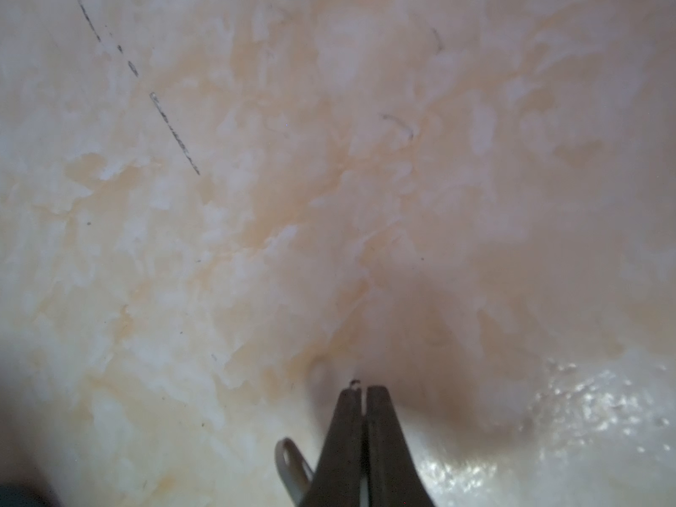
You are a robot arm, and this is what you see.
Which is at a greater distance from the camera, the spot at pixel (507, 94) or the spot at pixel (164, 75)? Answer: The spot at pixel (164, 75)
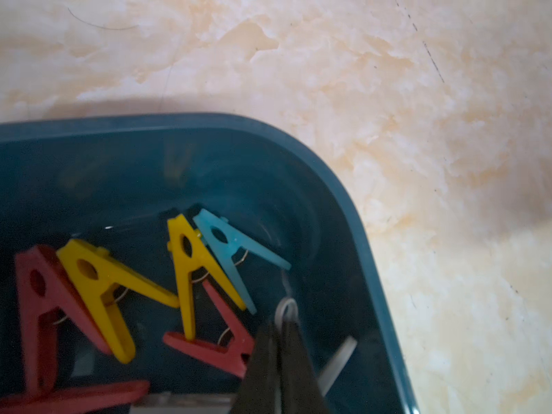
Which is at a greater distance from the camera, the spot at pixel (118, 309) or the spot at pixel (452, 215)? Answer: The spot at pixel (452, 215)
